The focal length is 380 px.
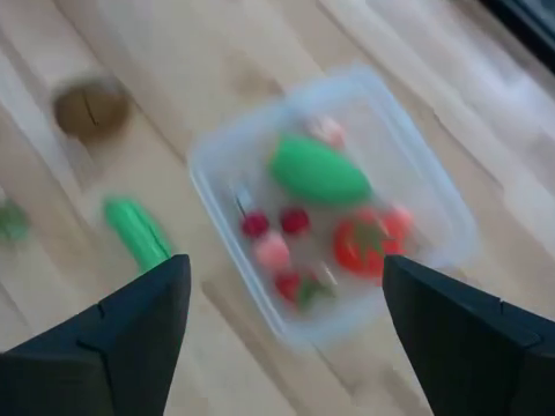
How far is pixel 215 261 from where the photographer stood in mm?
327

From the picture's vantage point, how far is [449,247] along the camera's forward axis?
0.344m

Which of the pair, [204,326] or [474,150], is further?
[474,150]

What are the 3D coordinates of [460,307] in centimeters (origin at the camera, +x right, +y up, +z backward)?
(3.6, -2.0, -7.5)

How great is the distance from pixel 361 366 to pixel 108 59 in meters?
0.371

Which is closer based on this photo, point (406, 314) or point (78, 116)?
point (406, 314)

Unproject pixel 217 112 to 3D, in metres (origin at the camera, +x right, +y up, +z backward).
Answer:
(-0.057, 0.091, -0.358)

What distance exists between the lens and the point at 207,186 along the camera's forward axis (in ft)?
1.120

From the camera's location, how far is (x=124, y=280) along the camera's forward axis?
0.319 meters

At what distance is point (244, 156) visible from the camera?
35.0 cm

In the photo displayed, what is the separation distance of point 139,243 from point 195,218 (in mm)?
55

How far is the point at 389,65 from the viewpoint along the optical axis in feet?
1.248

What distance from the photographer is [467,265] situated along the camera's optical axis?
34.1 centimetres

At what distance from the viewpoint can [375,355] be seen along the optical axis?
32.0cm

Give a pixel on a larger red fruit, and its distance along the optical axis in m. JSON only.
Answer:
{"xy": [362, 244], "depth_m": 0.307}

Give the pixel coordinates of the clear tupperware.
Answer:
(327, 220)

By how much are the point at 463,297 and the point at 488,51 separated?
40.0 centimetres

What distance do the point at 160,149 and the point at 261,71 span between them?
12.6cm

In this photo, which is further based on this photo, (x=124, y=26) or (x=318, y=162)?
(x=124, y=26)
